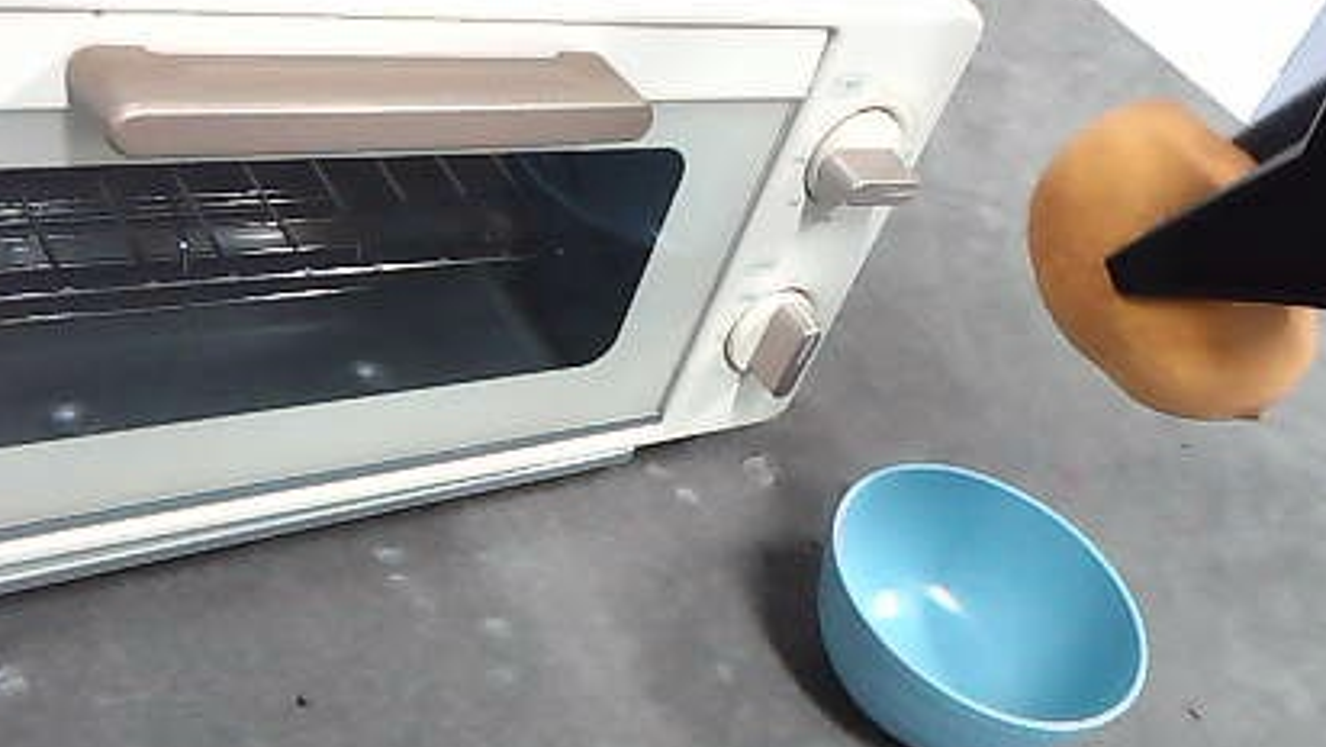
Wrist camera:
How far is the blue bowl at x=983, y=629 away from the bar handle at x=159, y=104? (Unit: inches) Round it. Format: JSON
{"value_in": 14}
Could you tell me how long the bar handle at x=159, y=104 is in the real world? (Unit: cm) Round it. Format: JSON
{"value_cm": 13}
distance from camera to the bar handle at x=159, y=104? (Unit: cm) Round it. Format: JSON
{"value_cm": 30}
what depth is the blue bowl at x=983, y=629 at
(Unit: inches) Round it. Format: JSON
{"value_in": 22}
